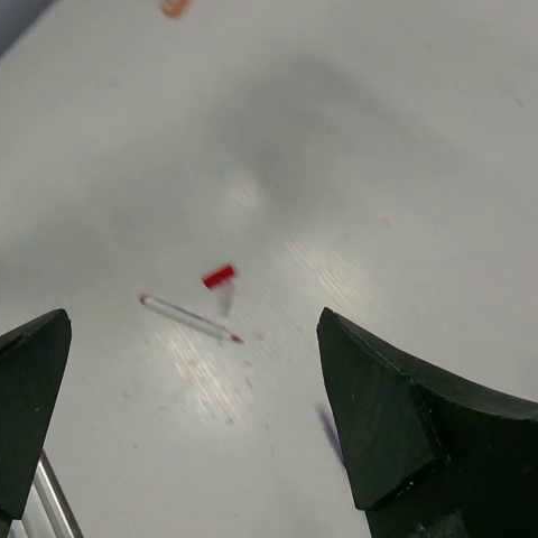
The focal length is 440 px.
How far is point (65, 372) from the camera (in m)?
0.468
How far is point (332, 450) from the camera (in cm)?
35.1
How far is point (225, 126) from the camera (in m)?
0.479
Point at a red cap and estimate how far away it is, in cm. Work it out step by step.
Pixel: (224, 274)
Opposite edges: (204, 284), (234, 268)
Size in pixels = sqrt((234 - 204)^2 + (284 - 268)^2) = 34 px
True size: about 3.3 cm
Distance from the camera = focal length * true size / size in pixels = 440 * 3.3 / 34 = 42.7 cm
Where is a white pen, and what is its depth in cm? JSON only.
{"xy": [169, 311], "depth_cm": 44.0}
